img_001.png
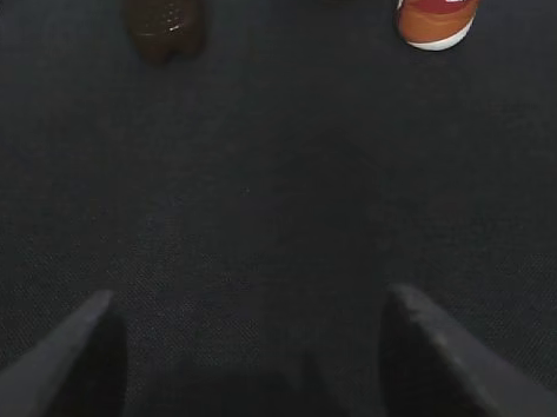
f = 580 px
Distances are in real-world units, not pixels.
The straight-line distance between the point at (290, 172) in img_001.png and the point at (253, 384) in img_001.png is 12.6 cm.
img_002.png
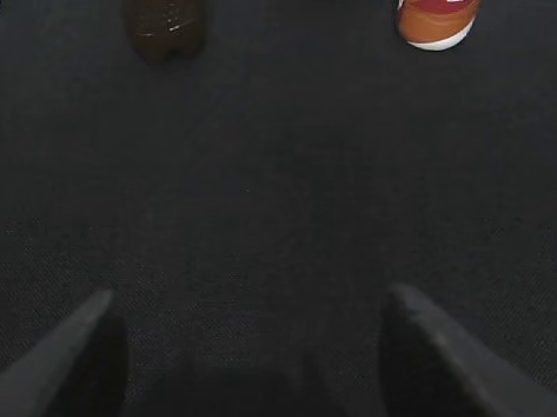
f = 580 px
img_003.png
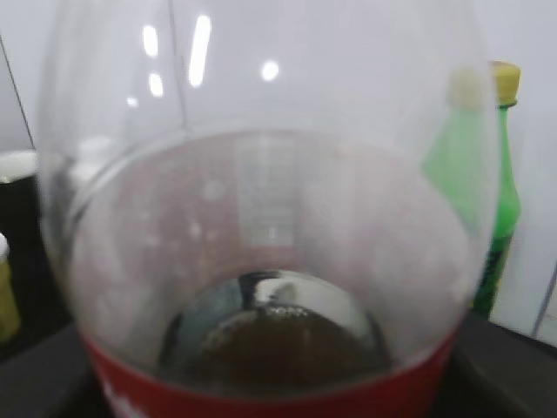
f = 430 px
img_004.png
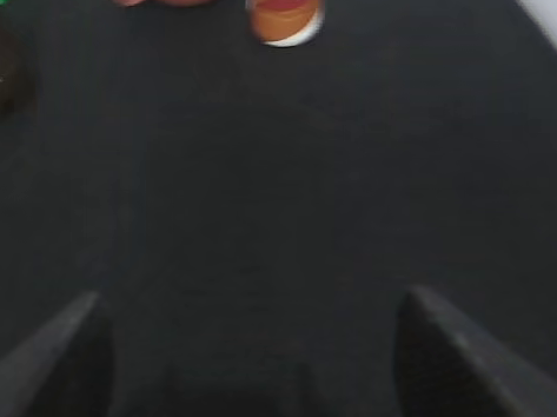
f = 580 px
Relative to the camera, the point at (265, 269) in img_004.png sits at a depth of 30.3 cm.
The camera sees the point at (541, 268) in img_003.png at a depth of 33.5 cm.
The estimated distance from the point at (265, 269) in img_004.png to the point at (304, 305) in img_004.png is 2.9 cm.
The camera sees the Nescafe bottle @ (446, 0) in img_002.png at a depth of 37.4 cm.
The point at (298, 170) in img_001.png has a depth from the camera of 33.9 cm.
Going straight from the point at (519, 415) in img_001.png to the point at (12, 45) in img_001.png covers 41.9 cm.
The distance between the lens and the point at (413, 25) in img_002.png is 39.4 cm.
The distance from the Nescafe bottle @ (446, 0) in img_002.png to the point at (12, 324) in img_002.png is 31.7 cm.
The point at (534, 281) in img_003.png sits 33.8 cm from the camera.
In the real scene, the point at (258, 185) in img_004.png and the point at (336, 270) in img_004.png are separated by 7.0 cm, point to point.
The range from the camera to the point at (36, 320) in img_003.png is 34.8 cm.
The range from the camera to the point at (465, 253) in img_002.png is 30.6 cm.
